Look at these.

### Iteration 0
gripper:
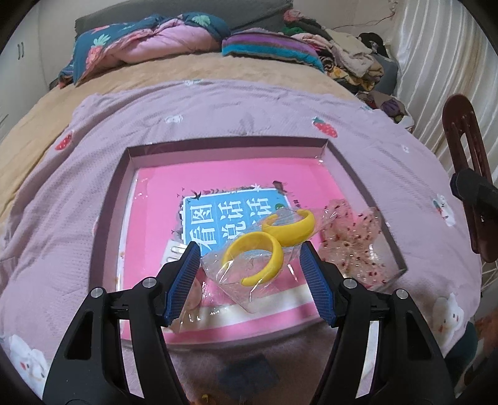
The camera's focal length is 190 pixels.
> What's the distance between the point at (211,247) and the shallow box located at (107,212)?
About 11.8 cm.
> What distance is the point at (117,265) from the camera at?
Depth: 15.3 cm.

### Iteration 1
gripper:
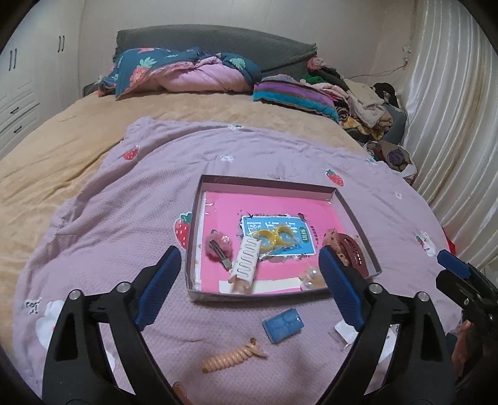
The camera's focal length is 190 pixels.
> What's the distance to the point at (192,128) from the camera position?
The camera is 55.1 cm from the point at (192,128).
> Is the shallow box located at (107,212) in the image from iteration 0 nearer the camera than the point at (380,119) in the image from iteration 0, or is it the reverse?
The shallow box located at (107,212) in the image from iteration 0, it seems.
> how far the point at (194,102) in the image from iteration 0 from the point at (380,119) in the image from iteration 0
Around 59.0 cm, point to point.

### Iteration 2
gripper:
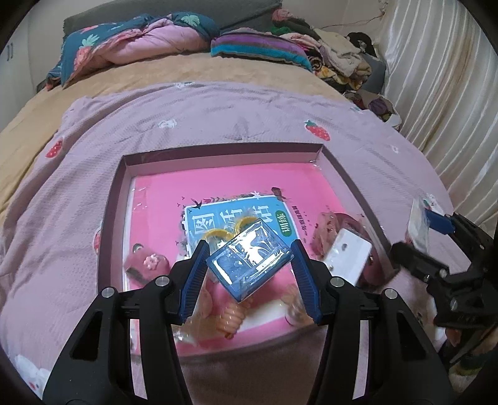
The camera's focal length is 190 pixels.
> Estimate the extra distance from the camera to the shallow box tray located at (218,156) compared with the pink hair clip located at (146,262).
By about 11.8 cm.
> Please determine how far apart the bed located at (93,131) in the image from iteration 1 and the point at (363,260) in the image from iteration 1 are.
It's about 92.3 cm.
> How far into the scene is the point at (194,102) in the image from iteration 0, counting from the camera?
37.1 cm, roughly.
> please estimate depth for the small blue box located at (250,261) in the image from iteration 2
Estimated at 9.9 cm.
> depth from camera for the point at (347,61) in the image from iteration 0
Maybe 113.9 cm.
